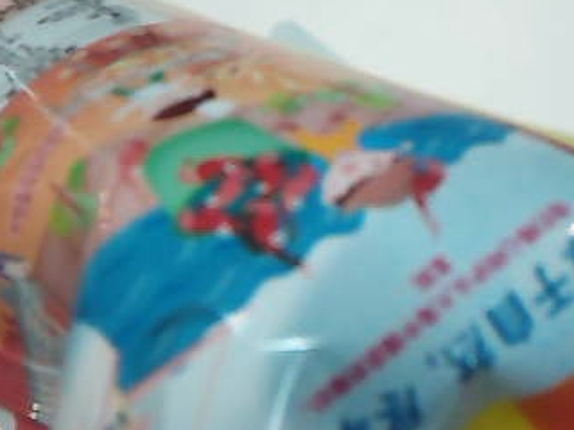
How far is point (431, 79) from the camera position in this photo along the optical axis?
0.822ft

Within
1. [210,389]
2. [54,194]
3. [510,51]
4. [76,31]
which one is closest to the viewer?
[210,389]

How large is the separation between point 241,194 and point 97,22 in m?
0.052

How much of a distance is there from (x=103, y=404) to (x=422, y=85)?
0.661ft

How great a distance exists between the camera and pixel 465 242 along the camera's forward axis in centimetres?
6.4

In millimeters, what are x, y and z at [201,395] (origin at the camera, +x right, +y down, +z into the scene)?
(-6, 13, 62)

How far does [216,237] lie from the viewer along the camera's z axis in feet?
0.226

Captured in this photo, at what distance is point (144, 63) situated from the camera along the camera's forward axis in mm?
96

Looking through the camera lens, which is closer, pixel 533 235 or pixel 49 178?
pixel 533 235

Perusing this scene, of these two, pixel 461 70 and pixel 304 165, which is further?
pixel 461 70

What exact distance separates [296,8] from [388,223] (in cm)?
24.8

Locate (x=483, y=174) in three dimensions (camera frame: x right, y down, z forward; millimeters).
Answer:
(16, -3, 68)

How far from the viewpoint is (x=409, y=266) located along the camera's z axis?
0.063m

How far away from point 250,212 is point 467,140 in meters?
0.020

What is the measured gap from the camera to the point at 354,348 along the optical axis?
6.2 centimetres

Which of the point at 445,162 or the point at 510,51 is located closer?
the point at 445,162

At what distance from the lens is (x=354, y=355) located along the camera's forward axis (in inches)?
2.44

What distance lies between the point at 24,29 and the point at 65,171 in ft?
0.133

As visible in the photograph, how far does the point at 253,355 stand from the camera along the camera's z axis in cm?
6.2

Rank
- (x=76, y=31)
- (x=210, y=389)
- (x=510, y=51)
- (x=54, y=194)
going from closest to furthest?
(x=210, y=389) → (x=54, y=194) → (x=76, y=31) → (x=510, y=51)

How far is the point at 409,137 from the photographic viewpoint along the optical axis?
0.074 meters

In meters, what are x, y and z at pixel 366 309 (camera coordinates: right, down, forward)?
(0.006, 0.007, 0.062)
